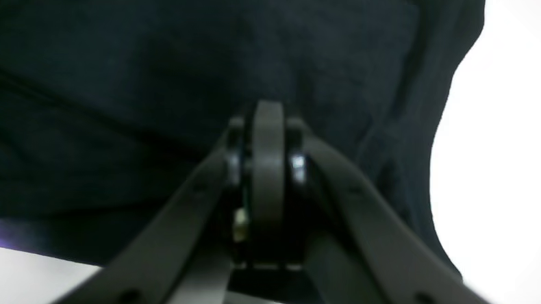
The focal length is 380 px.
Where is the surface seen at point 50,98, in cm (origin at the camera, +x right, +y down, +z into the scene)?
(-10.3, -2.5, 17.7)

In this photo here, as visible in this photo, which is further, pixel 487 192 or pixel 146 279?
pixel 487 192

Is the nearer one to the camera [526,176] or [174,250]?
[174,250]

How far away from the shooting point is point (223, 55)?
181 mm

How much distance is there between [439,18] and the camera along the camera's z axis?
195mm

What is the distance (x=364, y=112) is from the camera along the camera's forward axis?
0.176 meters

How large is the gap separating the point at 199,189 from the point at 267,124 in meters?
0.027

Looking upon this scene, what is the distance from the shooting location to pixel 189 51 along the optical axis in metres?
0.181

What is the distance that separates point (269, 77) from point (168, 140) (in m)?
0.056

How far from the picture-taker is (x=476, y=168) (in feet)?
0.653

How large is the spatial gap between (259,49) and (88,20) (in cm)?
8.2

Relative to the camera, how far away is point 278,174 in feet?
0.313

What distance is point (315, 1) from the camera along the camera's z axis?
0.600ft

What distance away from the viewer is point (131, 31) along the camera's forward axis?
181 millimetres

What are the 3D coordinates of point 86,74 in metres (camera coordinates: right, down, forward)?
(-0.086, -0.036, 0.178)

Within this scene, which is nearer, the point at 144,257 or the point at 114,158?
the point at 144,257

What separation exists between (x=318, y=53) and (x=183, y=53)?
65 mm

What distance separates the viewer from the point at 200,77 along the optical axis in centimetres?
18.1

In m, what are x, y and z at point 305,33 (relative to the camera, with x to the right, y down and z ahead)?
(0.017, -0.057, 0.181)

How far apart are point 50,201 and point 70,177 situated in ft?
0.046

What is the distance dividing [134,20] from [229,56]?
4.8 cm
